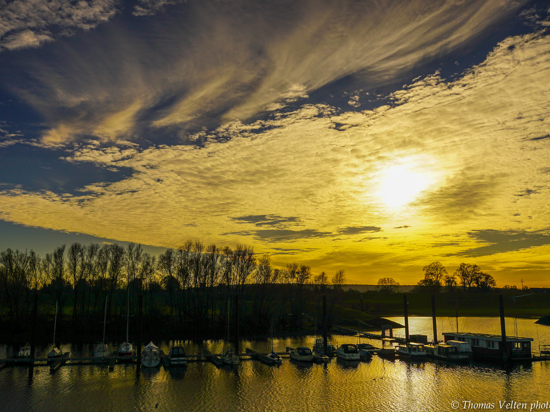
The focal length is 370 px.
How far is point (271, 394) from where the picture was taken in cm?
4191

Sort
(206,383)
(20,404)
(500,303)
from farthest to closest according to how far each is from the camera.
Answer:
(500,303)
(206,383)
(20,404)

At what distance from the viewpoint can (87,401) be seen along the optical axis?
38.5m

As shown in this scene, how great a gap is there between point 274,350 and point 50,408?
4364 centimetres

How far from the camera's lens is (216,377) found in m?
49.7

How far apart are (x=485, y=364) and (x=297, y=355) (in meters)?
28.3

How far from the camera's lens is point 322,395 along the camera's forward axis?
1631 inches

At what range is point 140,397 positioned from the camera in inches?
1588

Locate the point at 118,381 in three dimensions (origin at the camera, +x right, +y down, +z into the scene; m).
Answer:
(-19.58, 22.13, 46.96)

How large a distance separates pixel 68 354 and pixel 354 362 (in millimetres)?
48835

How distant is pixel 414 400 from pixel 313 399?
10.7 meters

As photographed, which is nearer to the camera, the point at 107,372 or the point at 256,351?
the point at 107,372

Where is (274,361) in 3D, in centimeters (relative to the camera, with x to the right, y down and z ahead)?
(-15, 2388, 5725)

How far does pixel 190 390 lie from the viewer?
43155mm

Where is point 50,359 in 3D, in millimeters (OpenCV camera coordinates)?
(-33261, 22882, 55399)

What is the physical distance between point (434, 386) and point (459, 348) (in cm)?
2083

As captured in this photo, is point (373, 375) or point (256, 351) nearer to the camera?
point (373, 375)

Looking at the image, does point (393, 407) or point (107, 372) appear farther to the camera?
point (107, 372)

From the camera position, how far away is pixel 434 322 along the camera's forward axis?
241 ft

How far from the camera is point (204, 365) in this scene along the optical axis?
56.9 metres

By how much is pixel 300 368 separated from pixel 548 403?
98.0ft

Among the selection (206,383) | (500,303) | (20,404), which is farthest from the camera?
(500,303)

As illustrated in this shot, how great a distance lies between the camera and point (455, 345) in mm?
61720
